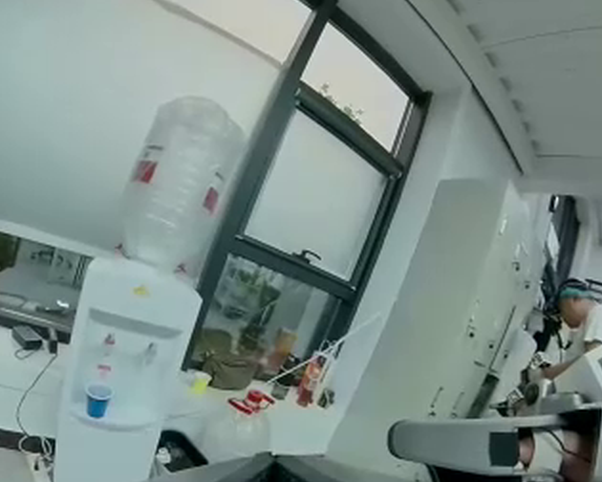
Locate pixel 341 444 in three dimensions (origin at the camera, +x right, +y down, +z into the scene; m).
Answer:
(0.264, 1.162, 1.399)

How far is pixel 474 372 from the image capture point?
139.5 centimetres

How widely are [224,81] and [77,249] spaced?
104.1 centimetres

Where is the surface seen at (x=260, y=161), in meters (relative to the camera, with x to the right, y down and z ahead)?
(-0.191, -0.394, 1.443)

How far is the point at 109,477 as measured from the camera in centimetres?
56.5

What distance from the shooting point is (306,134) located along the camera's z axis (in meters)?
1.619

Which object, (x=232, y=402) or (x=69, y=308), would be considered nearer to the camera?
(x=232, y=402)

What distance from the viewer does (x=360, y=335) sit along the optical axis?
1641 millimetres

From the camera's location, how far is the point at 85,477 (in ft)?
1.720

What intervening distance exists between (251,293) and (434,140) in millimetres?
1560

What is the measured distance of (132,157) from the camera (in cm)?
117.0

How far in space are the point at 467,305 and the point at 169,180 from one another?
1.338 m

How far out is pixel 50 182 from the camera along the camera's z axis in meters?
0.987

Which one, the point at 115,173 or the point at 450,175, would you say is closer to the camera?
the point at 115,173

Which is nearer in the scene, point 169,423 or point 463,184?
point 169,423

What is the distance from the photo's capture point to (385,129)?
1987mm

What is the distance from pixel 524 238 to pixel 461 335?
2.596 feet

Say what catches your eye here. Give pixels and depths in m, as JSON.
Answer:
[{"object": "blue cup", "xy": [98, 404], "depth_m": 0.550}]
